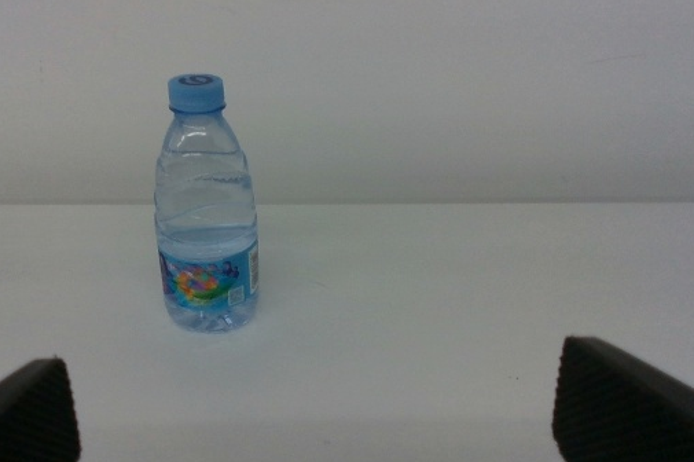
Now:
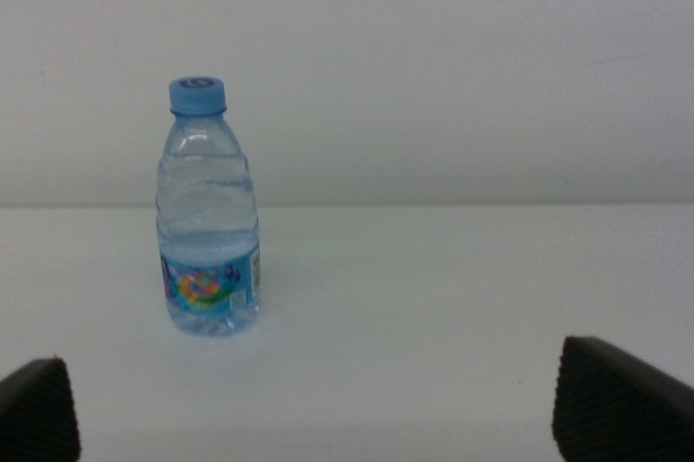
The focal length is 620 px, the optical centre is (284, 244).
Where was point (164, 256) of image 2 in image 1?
[162, 252]
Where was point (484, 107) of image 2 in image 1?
[483, 105]
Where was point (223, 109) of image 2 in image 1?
[222, 106]
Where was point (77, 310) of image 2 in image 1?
[76, 306]
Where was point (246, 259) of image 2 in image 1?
[244, 255]
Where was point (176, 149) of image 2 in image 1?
[175, 146]
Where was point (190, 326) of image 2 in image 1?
[188, 322]
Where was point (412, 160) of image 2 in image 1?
[411, 157]
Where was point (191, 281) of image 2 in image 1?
[189, 277]
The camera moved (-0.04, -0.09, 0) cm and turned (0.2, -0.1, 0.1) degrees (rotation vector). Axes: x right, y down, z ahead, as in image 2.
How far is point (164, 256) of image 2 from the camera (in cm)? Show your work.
Match in image 1: (162, 252)
Lens distortion: small
Without the rotation = (162, 252) rotated by (-0.2, 0.1, -0.1) degrees = (163, 254)
Disparity in y = 254 - 256 = -2 px, too small to triangulate
Depth by eye ≈ 38.4 cm
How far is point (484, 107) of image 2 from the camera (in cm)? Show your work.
Match in image 1: (483, 105)
Lens distortion: small
Without the rotation = (483, 105) rotated by (-0.2, 0.1, -0.1) degrees = (484, 107)
Disparity in x = 484 - 484 = 0 px, too small to triangulate
Depth by eye ≈ 60.1 cm
